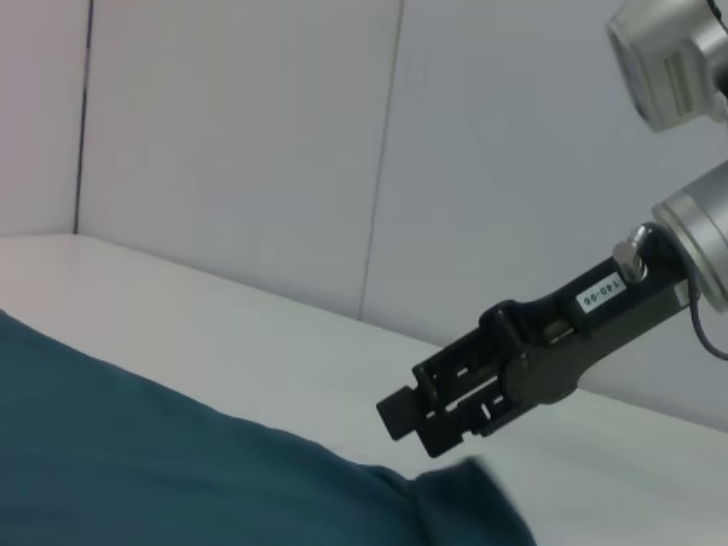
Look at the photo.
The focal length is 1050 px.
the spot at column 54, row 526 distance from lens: 52 cm
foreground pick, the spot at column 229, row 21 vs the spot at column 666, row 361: the spot at column 666, row 361
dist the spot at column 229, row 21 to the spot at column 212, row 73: 6 cm
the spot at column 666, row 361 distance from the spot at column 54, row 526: 54 cm
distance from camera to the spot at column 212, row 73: 112 cm
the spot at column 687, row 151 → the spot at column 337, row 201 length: 35 cm
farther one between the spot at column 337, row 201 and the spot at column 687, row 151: the spot at column 337, row 201
